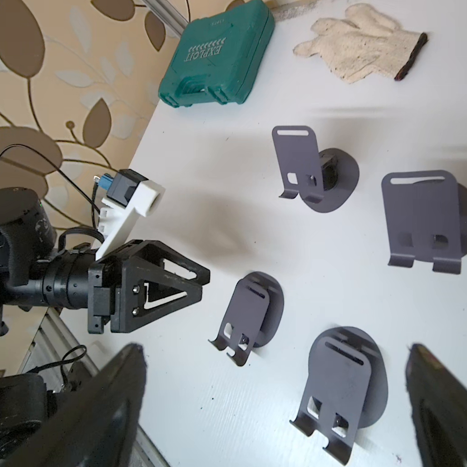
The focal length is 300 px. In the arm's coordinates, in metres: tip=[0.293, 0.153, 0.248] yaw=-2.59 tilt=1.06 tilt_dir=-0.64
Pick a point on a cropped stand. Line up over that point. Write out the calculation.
Cropped stand: at (319, 175)
Spot straight below the gripper: (423, 366)
Offset right in the image ≈ -0.061 m
Offset up in the image ≈ 0.175 m
Image right, in the arm's axes = (cos(yaw), sin(yaw)) = (cos(-2.59), sin(-2.59)) = (-0.852, -0.524)
Image up, in the arm's axes = (-sin(yaw), cos(yaw)) = (0.524, -0.852)
Move = offset right × image right + offset up × image up = -0.061 × (-0.852, -0.524) + 0.175 × (0.524, -0.852) = (0.144, -0.117) m
Target = tip + move = (0.293, 0.153) + (0.144, -0.117) = (0.437, 0.036) m
Length of the move = √(0.144² + (-0.117)²) = 0.186 m
Lined up before the move (within 0.02 m)? 0.186 ≥ 0.02, so no
